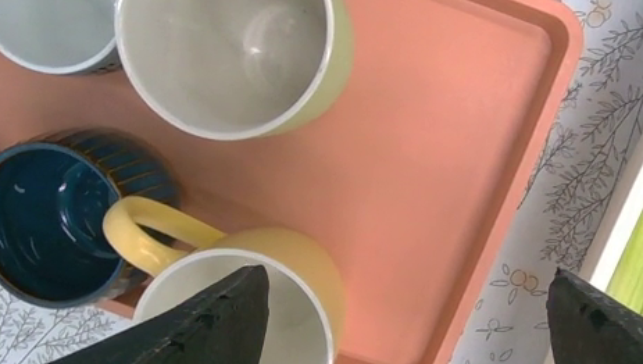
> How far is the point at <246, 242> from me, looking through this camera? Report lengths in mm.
Maybe 257 millimetres.
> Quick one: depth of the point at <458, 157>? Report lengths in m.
Around 0.316 metres.
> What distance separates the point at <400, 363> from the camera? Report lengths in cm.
I'd estimate 33.6 centimetres.
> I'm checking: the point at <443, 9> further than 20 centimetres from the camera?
yes
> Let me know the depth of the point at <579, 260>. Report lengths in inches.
About 12.8 inches from the camera.
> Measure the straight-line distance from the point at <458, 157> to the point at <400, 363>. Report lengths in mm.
I get 122 millimetres.
